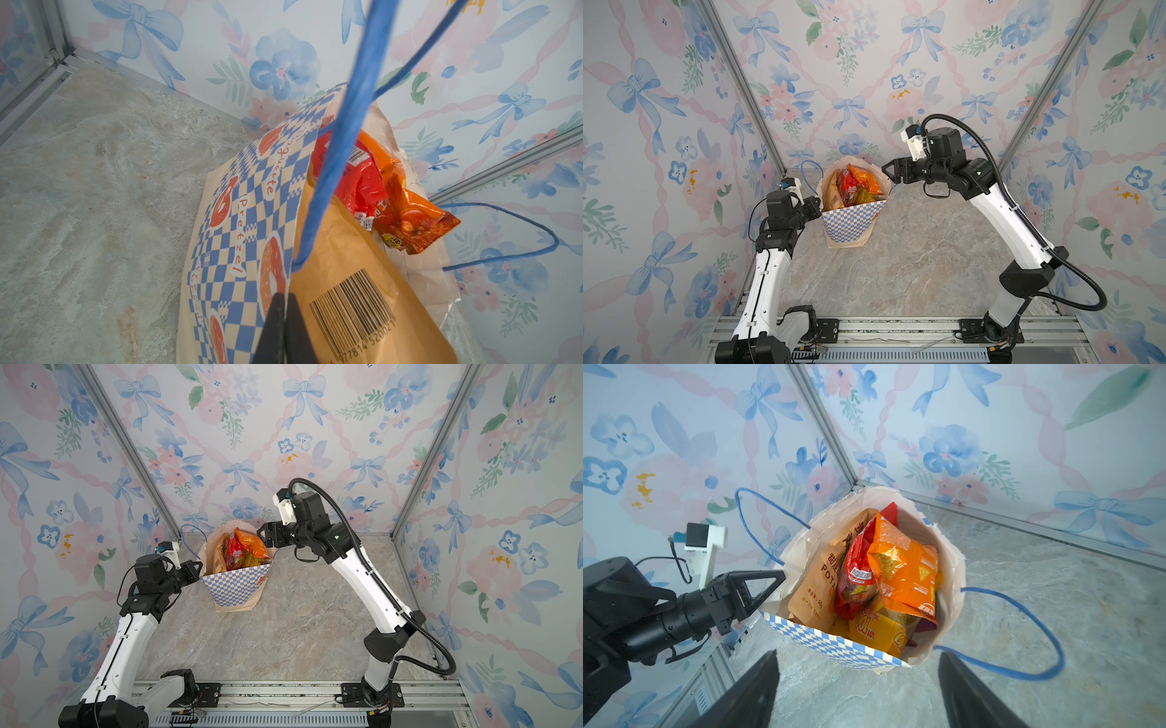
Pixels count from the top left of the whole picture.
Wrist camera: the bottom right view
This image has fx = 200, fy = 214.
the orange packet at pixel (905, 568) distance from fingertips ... 0.202 m
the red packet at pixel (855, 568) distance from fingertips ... 0.237 m
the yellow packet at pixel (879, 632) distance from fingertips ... 0.239 m
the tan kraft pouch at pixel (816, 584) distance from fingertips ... 0.234 m
